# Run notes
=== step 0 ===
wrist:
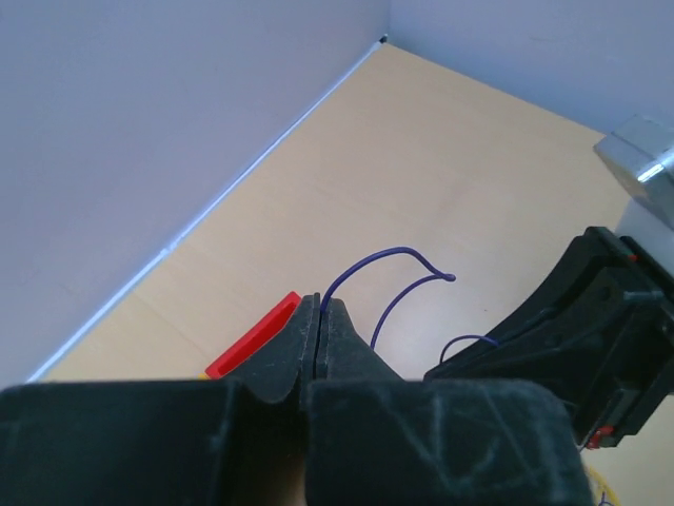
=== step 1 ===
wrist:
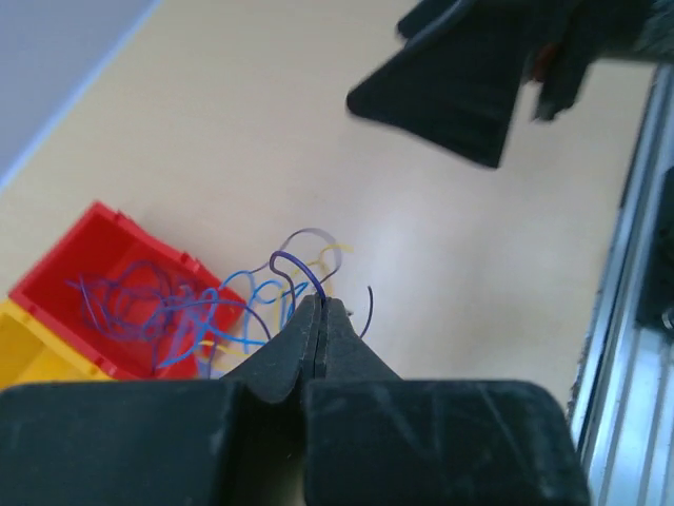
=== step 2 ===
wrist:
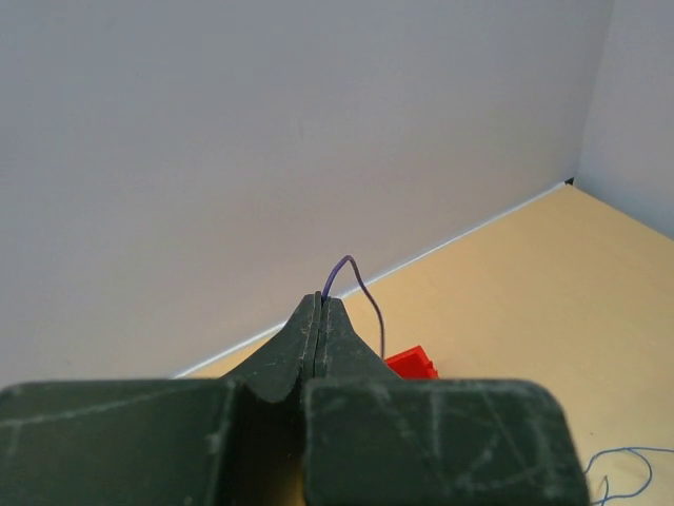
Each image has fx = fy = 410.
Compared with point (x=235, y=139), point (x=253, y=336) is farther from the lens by 8.6 in.
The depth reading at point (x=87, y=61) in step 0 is 13.7 in.
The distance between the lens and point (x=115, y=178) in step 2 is 18.5 in.
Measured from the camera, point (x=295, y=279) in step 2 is 27.0 in away.
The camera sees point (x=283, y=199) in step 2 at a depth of 23.0 in.
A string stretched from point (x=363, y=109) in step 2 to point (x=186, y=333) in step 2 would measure 17.1 in.
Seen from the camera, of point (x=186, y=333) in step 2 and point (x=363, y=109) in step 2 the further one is point (x=186, y=333) in step 2.
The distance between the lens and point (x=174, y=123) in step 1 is 21.5 in.
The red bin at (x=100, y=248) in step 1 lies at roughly 17.1 in from the camera.
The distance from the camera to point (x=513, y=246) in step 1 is 17.7 in.
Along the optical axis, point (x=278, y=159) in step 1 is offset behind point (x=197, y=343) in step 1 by 3.3 in.
